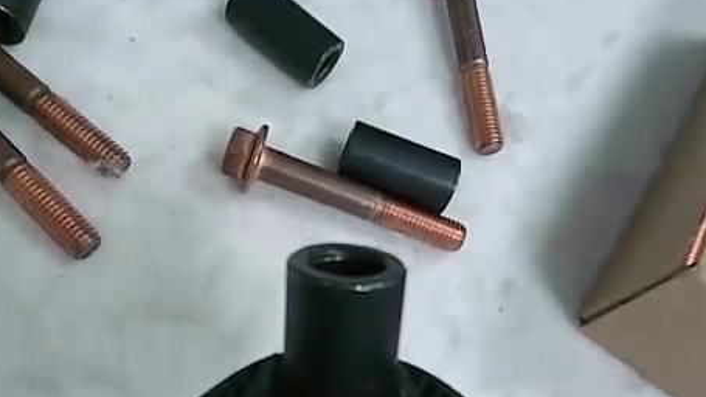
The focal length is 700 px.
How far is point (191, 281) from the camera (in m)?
0.187
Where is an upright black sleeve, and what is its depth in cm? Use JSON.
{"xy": [340, 348], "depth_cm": 11.3}
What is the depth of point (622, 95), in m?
0.248
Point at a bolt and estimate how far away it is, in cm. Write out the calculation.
Position in the image: (337, 193)
Opposite edges: (225, 149), (452, 219)
Span in pixels = sqrt((452 - 225)^2 + (219 - 149)^2) = 238 px
Real span: about 6.7 cm
Distance = focal length * real span / span in pixels = 700 * 6.7 / 238 = 19.7 cm
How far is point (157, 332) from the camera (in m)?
0.180
